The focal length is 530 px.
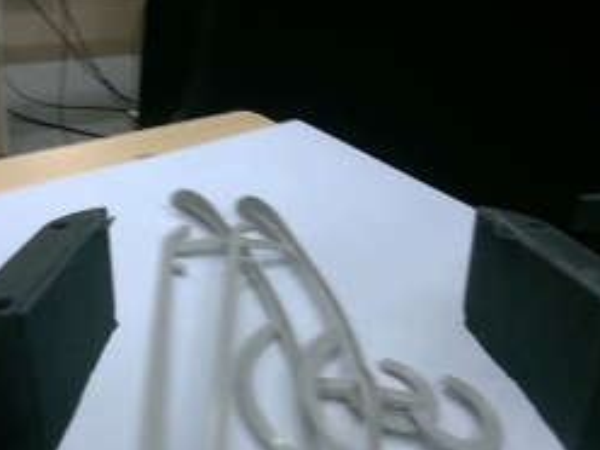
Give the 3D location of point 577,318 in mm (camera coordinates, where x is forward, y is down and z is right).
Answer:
(81, 13, 40)

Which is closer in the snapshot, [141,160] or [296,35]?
[141,160]

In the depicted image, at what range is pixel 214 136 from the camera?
27.28 inches

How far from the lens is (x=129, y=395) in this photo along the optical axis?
1.011 feet

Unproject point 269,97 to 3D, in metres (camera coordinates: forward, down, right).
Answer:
(1.425, -0.350, -0.085)

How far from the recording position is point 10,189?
17.68 inches

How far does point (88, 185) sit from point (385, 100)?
0.85 meters

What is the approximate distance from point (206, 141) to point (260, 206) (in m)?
0.23

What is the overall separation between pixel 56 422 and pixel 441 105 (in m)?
1.13

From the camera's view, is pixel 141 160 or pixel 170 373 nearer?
pixel 170 373

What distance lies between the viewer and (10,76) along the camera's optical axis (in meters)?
1.56

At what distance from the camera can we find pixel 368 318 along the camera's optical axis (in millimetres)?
427

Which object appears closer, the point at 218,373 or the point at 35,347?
the point at 35,347

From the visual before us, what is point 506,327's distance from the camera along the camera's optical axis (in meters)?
0.10

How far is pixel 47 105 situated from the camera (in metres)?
2.00

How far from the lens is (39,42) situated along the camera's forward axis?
1554mm

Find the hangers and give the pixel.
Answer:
(269, 337)

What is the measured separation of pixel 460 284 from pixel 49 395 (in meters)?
0.46
